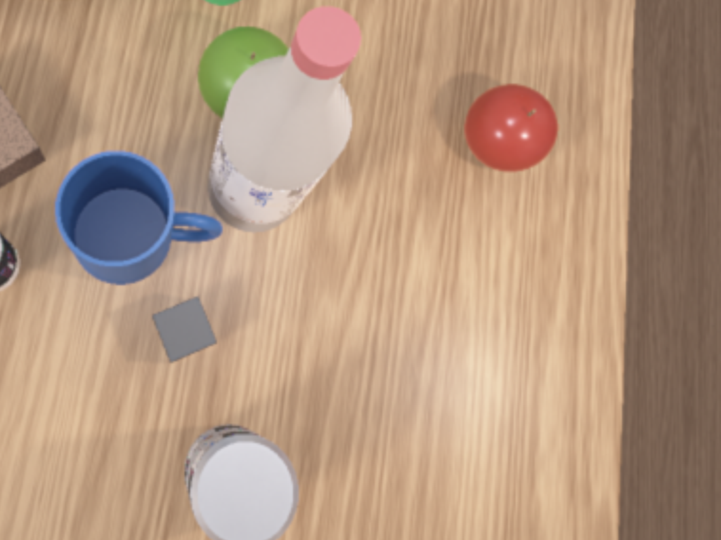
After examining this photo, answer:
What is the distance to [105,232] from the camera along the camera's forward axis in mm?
611

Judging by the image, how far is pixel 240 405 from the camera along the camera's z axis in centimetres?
62.5

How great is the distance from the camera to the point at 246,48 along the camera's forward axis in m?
0.588

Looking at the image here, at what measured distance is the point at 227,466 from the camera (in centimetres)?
49.9

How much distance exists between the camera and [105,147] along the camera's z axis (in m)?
0.624

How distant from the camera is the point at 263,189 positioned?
502 mm

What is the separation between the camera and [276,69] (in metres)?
0.423

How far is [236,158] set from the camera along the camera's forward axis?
1.564 feet

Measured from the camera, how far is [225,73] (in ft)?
1.925
